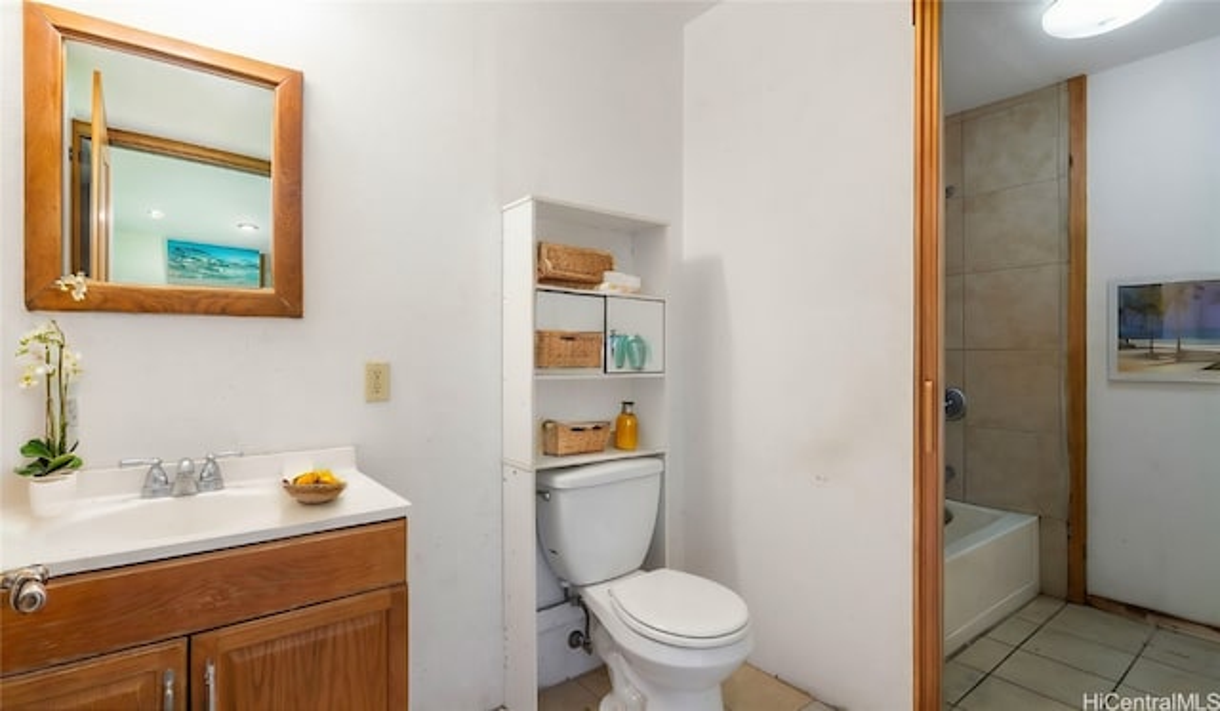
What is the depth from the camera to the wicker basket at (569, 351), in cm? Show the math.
Edge pixels: (534, 349), (604, 349)
True size across the view ≈ 22.5 cm
Apparent size = 604 - 534 = 70 px
Focal length ≈ 550 px
Depth = focal length × true size / apparent size = 550 × 22.5 / 70 = 176.8 cm
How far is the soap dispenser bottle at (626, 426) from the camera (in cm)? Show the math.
Edge pixels: (626, 400), (626, 451)
True size across the view ≈ 18.7 cm
Apparent size = 451 - 400 = 51 px
Depth = focal length × true size / apparent size = 550 × 18.7 / 51 = 201.7 cm
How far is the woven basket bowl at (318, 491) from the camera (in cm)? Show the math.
Edge pixels: (283, 488), (345, 489)
True size across the view ≈ 13.4 cm
Apparent size = √((345 - 283)² + (489 - 488)²) = 62 px
Depth = focal length × true size / apparent size = 550 × 13.4 / 62 = 118.9 cm
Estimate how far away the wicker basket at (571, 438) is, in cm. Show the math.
Edge pixels: (541, 438), (610, 439)
True size across the view ≈ 23.5 cm
Apparent size = √((610 - 541)² + (439 - 438)²) = 69 px
Depth = focal length × true size / apparent size = 550 × 23.5 / 69 = 187.3 cm
